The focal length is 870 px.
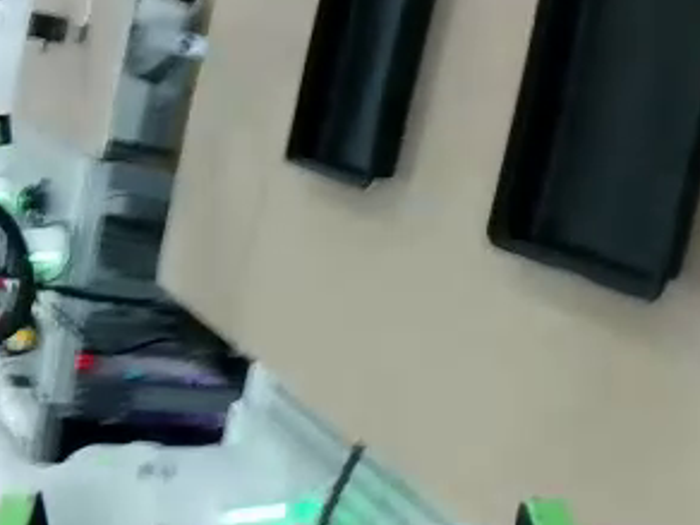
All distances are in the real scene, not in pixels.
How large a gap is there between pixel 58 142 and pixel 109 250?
0.371m

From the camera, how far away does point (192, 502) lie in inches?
35.71

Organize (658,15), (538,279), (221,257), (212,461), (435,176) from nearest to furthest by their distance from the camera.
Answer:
1. (658,15)
2. (538,279)
3. (435,176)
4. (221,257)
5. (212,461)

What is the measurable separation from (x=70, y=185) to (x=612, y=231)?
5.605 feet

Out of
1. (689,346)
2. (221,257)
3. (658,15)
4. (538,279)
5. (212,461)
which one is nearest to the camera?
(689,346)

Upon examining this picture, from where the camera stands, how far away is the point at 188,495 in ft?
2.971

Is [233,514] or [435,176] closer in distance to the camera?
[435,176]

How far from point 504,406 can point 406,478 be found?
109 millimetres

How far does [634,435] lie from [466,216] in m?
0.200

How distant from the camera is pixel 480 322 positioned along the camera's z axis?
0.559 m

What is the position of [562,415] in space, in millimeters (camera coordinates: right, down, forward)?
(126, 89, 490)

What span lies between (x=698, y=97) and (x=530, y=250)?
135mm

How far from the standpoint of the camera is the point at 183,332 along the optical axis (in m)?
2.419

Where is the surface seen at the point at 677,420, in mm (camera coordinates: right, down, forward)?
(172, 81, 423)

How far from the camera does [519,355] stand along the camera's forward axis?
20.78 inches

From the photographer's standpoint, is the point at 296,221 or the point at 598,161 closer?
the point at 598,161

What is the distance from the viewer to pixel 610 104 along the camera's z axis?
0.484m

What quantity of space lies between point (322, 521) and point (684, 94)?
1.905ft

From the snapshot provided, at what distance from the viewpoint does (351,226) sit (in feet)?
2.296

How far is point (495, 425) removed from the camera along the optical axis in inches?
21.03

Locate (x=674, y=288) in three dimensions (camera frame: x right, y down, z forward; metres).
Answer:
(0.174, 0.013, 0.437)

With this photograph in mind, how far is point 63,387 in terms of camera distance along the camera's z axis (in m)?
1.955
